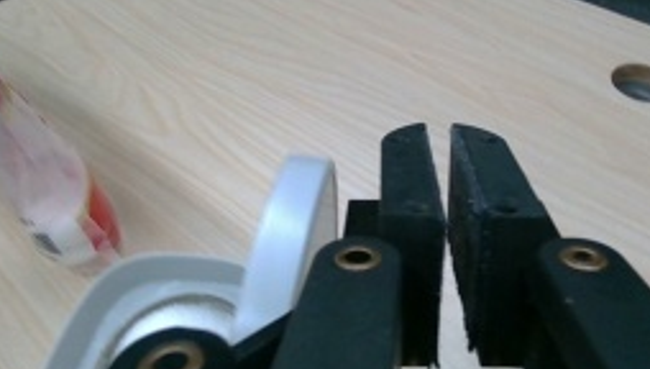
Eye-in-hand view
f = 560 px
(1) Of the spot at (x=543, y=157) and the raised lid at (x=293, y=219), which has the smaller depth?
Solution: The raised lid at (x=293, y=219).
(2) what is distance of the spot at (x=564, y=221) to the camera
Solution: Approx. 13.2 inches.
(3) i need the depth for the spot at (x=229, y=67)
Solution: Approx. 18.6 inches.
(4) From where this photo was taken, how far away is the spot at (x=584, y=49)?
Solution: Approx. 17.4 inches.
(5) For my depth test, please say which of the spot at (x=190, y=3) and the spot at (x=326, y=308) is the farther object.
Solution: The spot at (x=190, y=3).
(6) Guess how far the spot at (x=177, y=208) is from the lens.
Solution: Approx. 14.9 inches.
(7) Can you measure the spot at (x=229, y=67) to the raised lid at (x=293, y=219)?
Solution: Approx. 14.2 inches.
